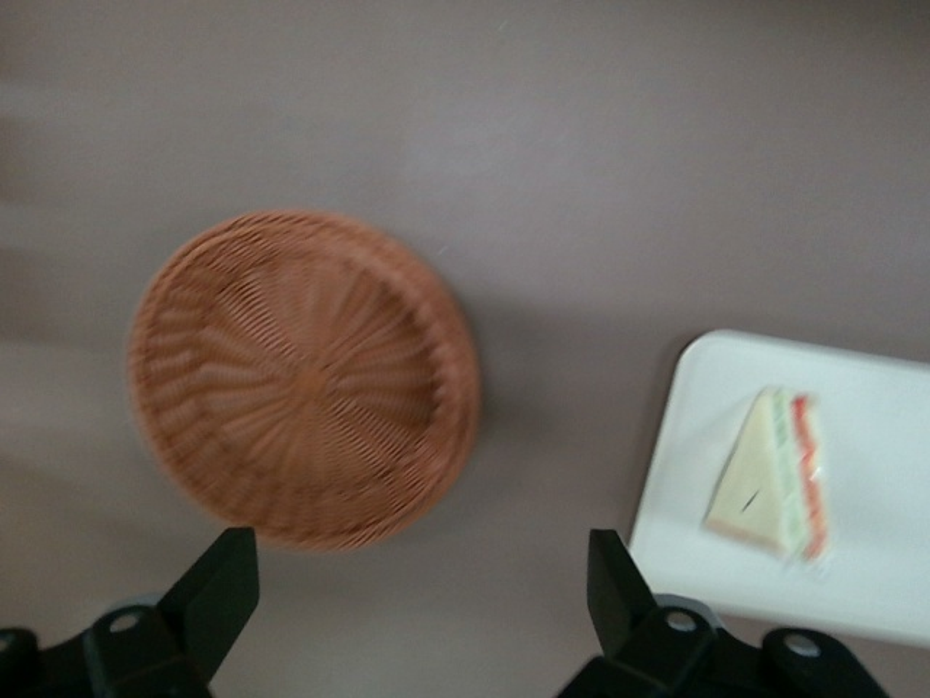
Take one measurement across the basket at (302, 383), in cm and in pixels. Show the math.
Physical size: about 29.3 cm
Opposite edges: (139, 304), (472, 451)
Apparent size = sqrt((472 - 139)^2 + (451 - 304)^2) = 364 px
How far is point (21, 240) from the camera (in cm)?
50.0
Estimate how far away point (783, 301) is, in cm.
48.8
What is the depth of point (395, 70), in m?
0.456
